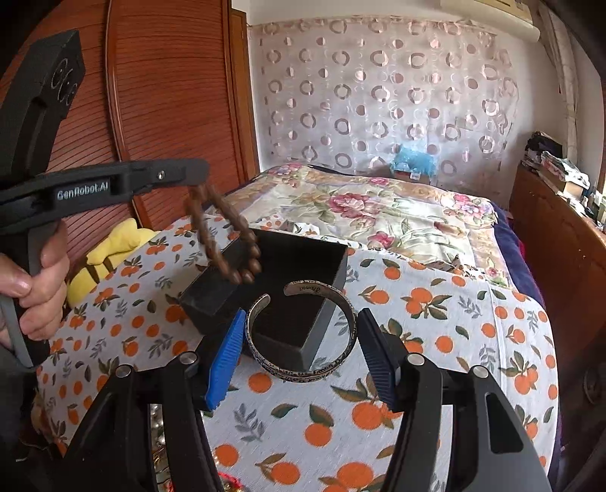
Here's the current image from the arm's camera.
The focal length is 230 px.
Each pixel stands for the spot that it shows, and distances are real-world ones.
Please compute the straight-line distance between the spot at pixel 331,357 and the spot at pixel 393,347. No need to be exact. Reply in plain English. It comes to 13 centimeters.
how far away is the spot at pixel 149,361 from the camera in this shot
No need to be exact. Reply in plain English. I'd say 20 centimeters.
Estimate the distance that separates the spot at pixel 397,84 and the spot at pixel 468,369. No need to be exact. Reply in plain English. That's roughly 199 centimeters.
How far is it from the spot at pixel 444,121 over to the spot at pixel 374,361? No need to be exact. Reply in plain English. The distance is about 204 centimeters.
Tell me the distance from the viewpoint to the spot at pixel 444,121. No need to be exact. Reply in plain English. The depth is 138 centimeters.
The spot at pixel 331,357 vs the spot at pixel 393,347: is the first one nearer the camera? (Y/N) N
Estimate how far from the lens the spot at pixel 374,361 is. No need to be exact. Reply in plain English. Estimated at 9 centimeters.
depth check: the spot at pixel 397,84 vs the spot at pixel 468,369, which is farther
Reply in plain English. The spot at pixel 397,84 is further.
